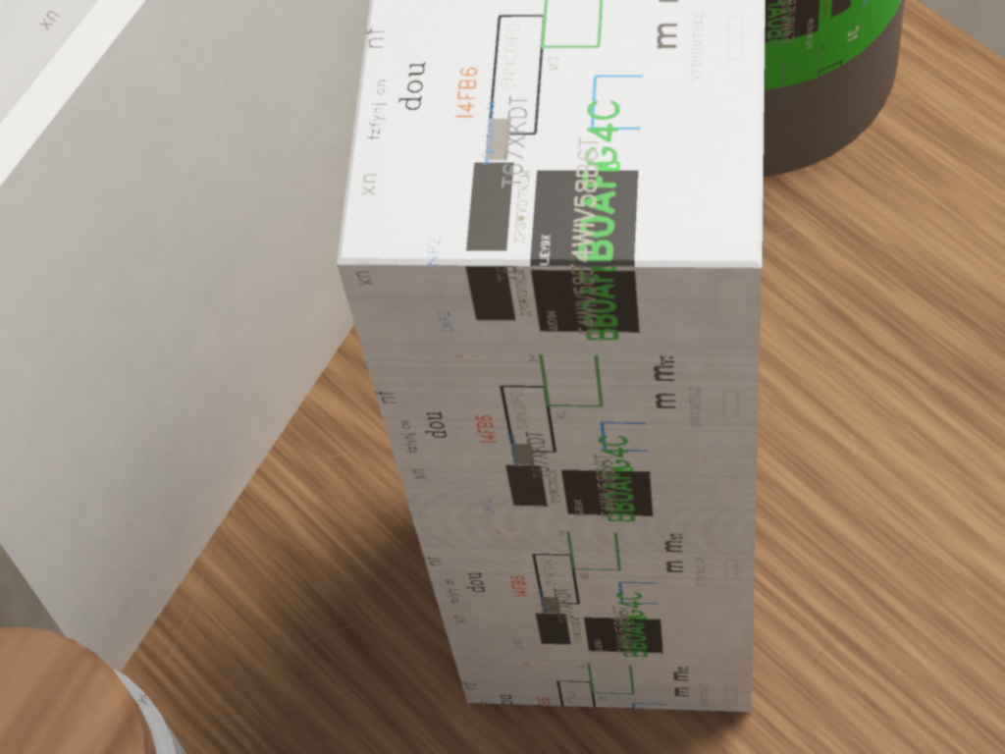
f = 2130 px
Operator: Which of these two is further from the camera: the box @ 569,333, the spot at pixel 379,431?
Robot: the spot at pixel 379,431
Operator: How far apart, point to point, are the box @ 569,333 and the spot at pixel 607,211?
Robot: approx. 25 mm
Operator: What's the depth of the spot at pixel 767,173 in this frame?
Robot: approx. 592 mm
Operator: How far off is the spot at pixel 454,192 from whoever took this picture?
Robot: approx. 354 mm
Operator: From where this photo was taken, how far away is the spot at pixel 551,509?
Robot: approx. 425 mm
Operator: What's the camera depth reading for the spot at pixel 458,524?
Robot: approx. 435 mm
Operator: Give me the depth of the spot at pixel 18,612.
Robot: approx. 508 mm
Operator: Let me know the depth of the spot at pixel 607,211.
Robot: approx. 350 mm
